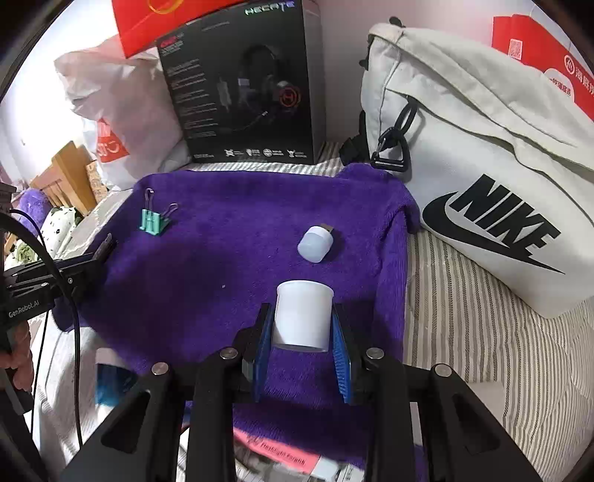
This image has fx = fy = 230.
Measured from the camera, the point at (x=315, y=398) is five inches away.
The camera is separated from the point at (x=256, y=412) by five inches.
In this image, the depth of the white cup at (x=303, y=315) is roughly four inches.
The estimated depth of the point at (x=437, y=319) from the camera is six inches.
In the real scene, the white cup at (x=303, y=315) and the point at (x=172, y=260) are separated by seven inches, point to point.
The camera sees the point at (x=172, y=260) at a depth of eight inches.
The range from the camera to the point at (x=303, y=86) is eight inches.
